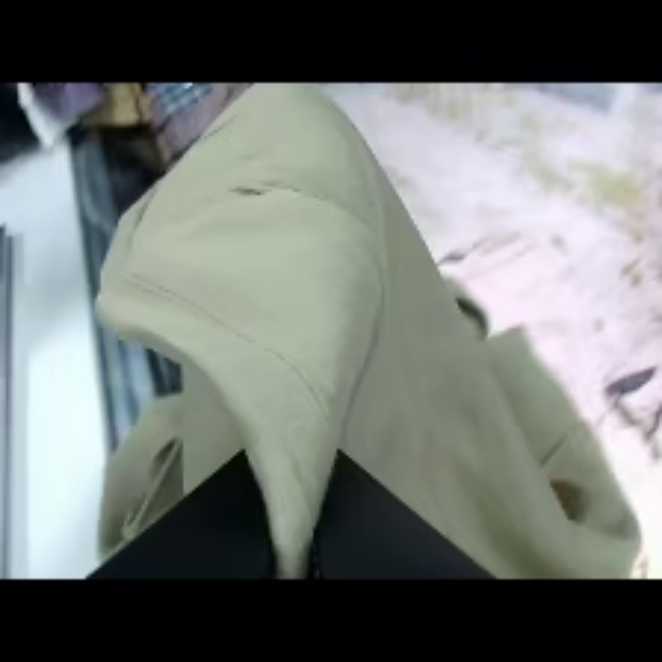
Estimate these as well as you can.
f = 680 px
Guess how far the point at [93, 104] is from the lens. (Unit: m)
0.948
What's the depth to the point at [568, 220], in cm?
53.6
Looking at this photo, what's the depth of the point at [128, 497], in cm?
47.3
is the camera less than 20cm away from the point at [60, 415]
no
